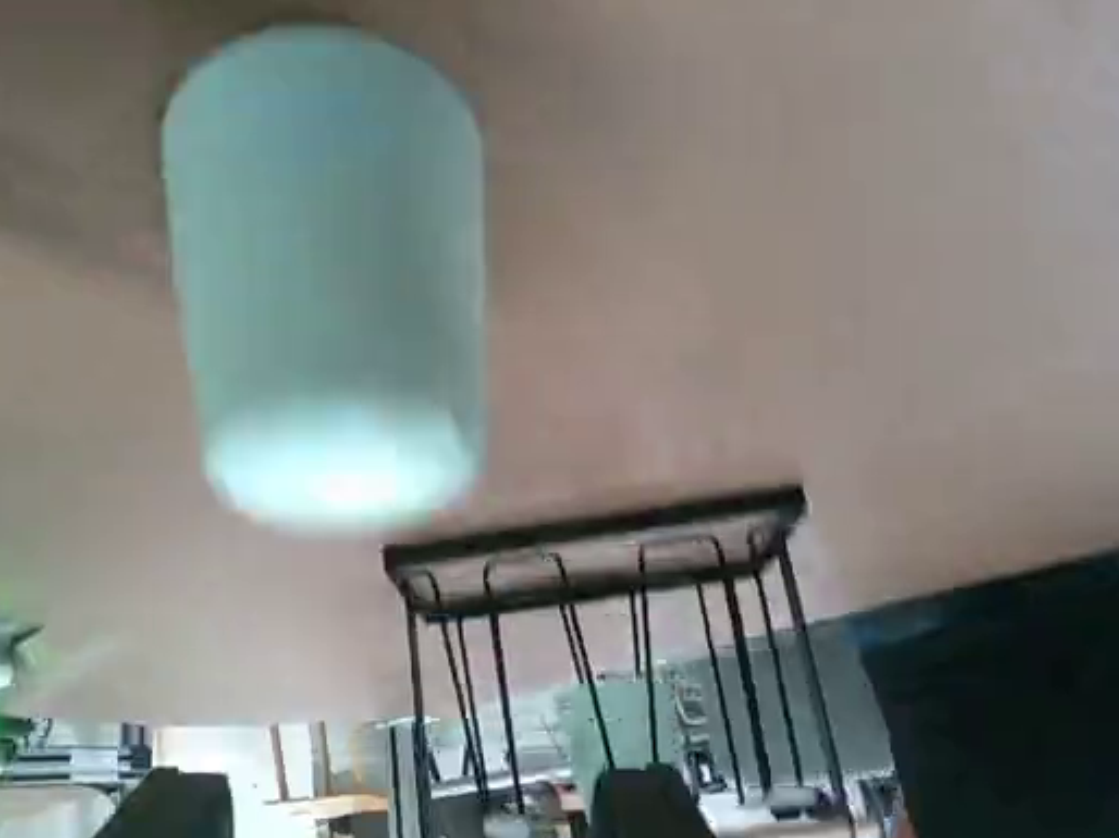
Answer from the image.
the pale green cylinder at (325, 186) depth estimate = 0.160 meters
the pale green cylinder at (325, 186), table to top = 0.088 meters
